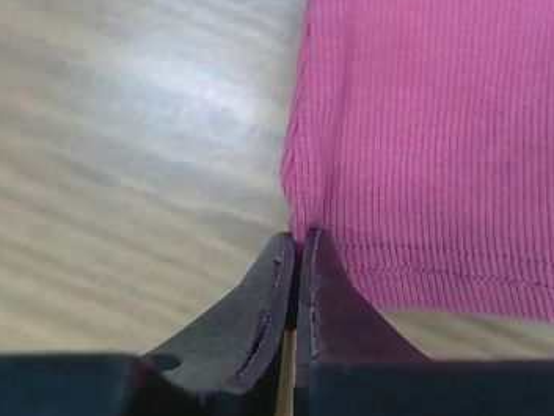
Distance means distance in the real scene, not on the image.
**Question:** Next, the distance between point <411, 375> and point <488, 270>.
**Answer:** 13.1 cm.

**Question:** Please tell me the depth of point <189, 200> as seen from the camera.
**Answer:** 16.8 cm.

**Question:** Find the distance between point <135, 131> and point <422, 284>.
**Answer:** 8.5 cm.

